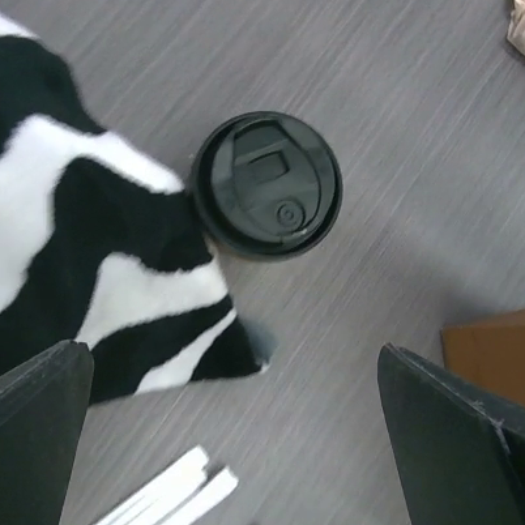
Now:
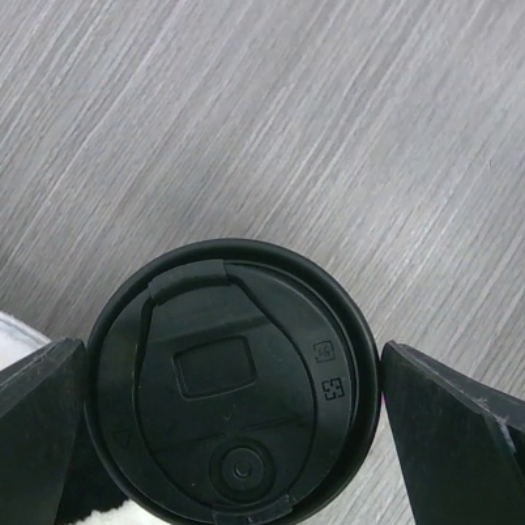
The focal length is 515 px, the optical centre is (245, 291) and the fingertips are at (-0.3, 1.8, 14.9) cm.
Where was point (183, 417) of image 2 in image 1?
[258, 191]
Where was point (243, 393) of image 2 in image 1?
[285, 178]
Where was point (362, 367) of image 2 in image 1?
[336, 184]
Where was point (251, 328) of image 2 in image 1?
[284, 147]
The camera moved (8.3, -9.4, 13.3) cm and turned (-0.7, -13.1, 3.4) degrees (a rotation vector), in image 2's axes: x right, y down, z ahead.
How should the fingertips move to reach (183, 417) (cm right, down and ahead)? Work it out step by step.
In image 1: (258, 191)
Lens distortion: small
With the camera's turn undone = (258, 191) rotated by (0.7, 13.1, -3.4) degrees = (372, 177)
Parallax in y = 177 - 417 = -240 px
Pixels from centre = 177 - 291 = -114 px
Depth = (focal length · move down - pixels from centre · move ahead) / parallax = (515 · (-9.4) - (-114) · 13.3) / (-240) = (-4841 - (-1516.2)) / (-240) = -3324.8 / (-240) = 13.9 cm
Right of the camera = (x - centre x) · depth / focal length = (183 - 245) · 13.9 / 515 = -1.7 cm
Down from the camera = (y - centre y) · depth / focal length = (417 - 291) · 13.9 / 515 = 3.4 cm
Offset = (right, down, depth) - fingertips = (-1.7, 3.4, 13.9) - (-0.3, 1.8, 14.9) = (-1.4, 1.6, -1.0) cm
Would the fingertips close on that exact spot? yes
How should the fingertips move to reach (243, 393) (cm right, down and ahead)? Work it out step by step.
In image 1: (285, 178)
Lens distortion: small
With the camera's turn undone = (285, 178) rotated by (0.7, 13.1, -3.4) degrees = (401, 160)
Parallax in y = 160 - 393 = -233 px
Pixels from centre = 160 - 291 = -131 px
Depth = (focal length · move down - pixels from centre · move ahead) / parallax = (515 · (-9.4) - (-131) · 13.3) / (-233) = (-4841 - (-1742.3)) / (-233) = -3098.7 / (-233) = 13.3 cm
Right of the camera = (x - centre x) · depth / focal length = (243 - 245) · 13.3 / 515 = -0.1 cm
Down from the camera = (y - centre y) · depth / focal length = (393 - 291) · 13.3 / 515 = 2.6 cm
Offset = (right, down, depth) - fingertips = (-0.1, 2.6, 13.3) - (-0.3, 1.8, 14.9) = (0.2, 0.8, -1.6) cm
Would the fingertips close on that exact spot? yes
